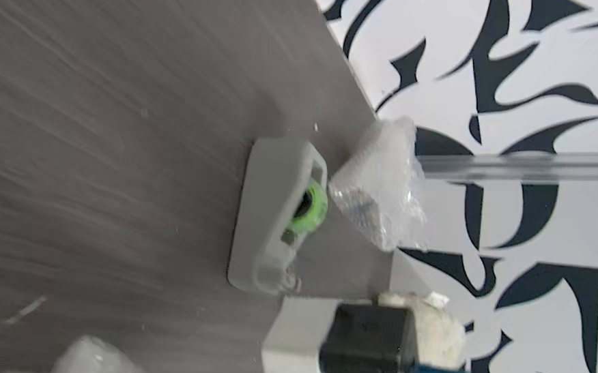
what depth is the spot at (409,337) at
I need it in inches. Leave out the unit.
5.6
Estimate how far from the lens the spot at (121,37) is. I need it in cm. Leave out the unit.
24.9
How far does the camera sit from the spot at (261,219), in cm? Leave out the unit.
35.6
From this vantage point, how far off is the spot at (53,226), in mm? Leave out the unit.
206
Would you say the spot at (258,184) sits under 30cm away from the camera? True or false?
false
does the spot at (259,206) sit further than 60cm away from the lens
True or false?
false
